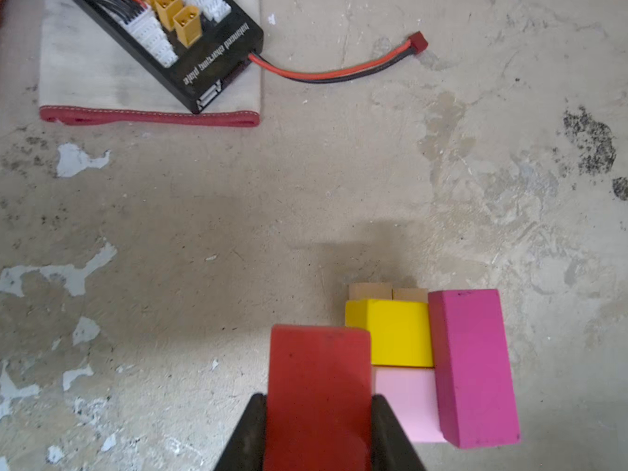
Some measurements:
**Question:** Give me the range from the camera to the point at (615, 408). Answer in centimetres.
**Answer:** Around 22.3 cm

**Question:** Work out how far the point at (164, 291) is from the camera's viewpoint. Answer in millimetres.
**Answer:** Around 192 mm

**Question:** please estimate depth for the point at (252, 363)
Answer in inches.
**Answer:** Around 7.6 in

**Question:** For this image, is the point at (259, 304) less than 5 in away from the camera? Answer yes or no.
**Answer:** No

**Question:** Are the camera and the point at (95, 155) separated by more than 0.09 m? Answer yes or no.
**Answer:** Yes

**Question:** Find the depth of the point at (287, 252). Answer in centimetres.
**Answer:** Around 20.7 cm

